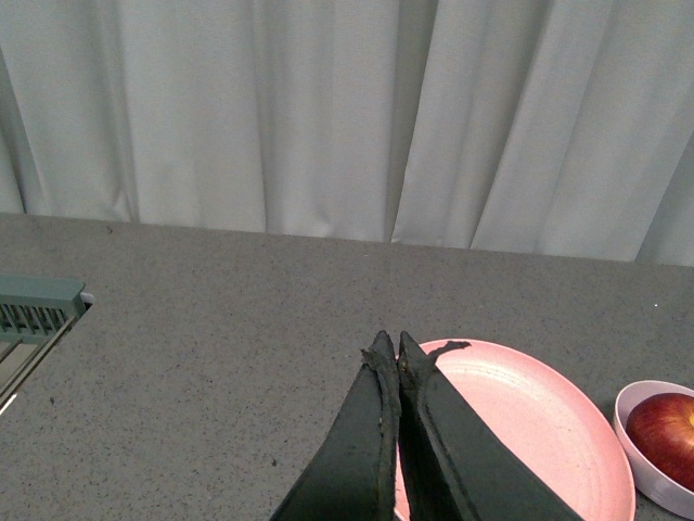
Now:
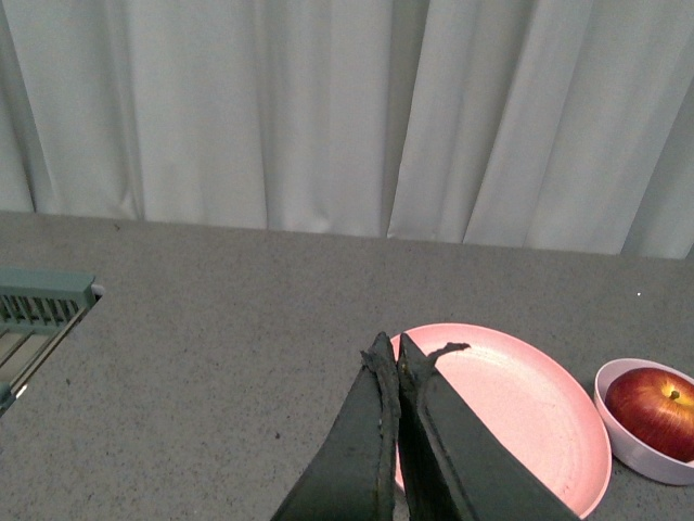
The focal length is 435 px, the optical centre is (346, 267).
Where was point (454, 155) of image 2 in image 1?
[463, 157]
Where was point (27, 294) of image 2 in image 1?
[14, 302]
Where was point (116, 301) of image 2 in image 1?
[106, 310]
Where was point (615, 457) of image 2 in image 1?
[638, 489]
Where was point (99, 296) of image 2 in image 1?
[89, 305]
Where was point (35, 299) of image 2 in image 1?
[22, 307]
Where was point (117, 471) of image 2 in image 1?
[101, 503]
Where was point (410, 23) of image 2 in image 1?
[418, 17]
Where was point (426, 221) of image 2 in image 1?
[432, 226]
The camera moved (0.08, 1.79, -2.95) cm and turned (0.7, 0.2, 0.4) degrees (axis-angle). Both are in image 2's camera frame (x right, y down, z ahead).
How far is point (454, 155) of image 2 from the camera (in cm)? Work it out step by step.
In image 1: (463, 157)
Lens distortion: small
Without the rotation = (463, 157) rotated by (-0.7, -0.2, -0.4) degrees = (460, 162)
Shift in y = 162 - 155 = 7 px, too small to triangulate
Depth: about 64.7 cm
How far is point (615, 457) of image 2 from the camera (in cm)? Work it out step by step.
In image 1: (638, 489)
Lens distortion: small
Without the rotation = (638, 489) rotated by (-0.7, -0.2, -0.4) degrees = (639, 493)
Shift in y = 493 - 457 = 36 px
Pixels from centre = 493 - 267 = 226 px
Depth = (focal length * move down - pixels from centre * move ahead) / shift = (435 * 1.79 - 226 * (-2.95)) / 36 = (778.65 - (-666.7)) / 36 = 1445.35 / 36 = 40.1 cm
